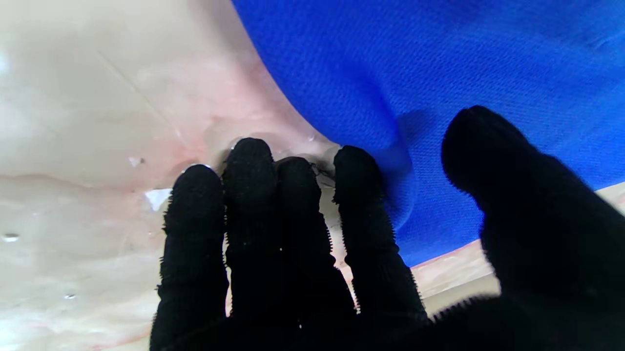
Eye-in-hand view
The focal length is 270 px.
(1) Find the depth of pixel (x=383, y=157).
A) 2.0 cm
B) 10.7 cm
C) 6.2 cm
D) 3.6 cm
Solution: B
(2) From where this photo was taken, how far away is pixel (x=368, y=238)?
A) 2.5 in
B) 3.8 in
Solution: B
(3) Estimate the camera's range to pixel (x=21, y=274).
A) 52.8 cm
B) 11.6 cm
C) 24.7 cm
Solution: B
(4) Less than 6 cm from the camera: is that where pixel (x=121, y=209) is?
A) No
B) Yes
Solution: A
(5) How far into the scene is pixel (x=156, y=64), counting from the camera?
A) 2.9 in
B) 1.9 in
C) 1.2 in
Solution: A
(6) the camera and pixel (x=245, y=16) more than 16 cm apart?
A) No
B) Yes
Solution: A
